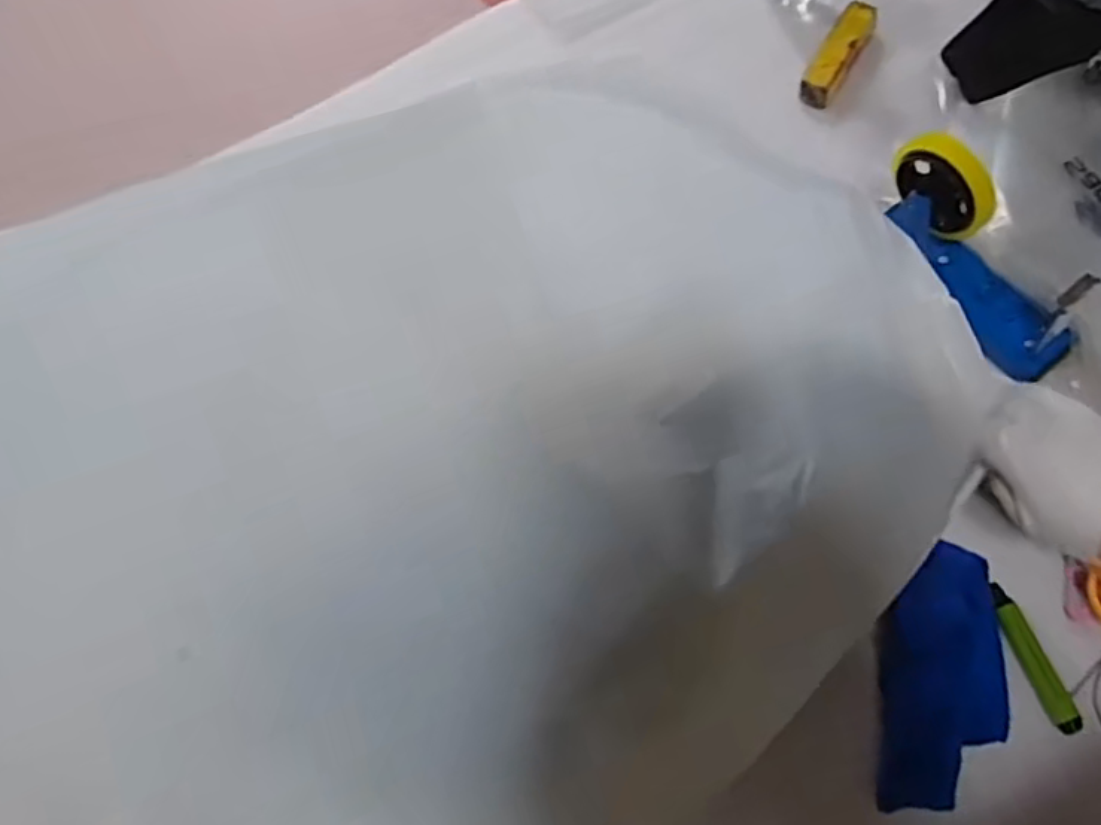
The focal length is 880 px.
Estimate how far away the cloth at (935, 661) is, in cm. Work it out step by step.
Opposite edges: (945, 541), (941, 811)
True size ≈ 19.9 cm
Size in the image = √((945 - 941)² + (811 - 541)²) = 270 px
Distance from the camera = focal length · true size / size in the image = 880 · 19.9 / 270 = 64.9 cm
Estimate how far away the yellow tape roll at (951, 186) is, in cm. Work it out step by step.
Opposite edges: (905, 143), (988, 224)
True size ≈ 9.7 cm
Size in the image = √((988 - 905)² + (224 - 143)²) = 116 px
Distance from the camera = focal length · true size / size in the image = 880 · 9.7 / 116 = 73.6 cm
